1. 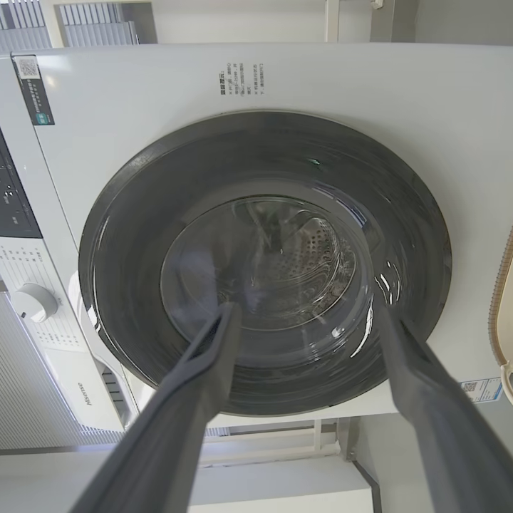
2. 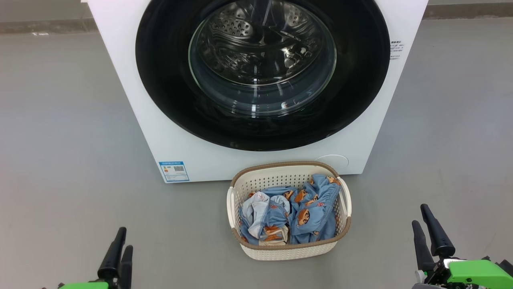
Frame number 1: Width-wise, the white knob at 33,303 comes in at 0.052 meters.
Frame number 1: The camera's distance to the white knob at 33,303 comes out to 0.446 meters.
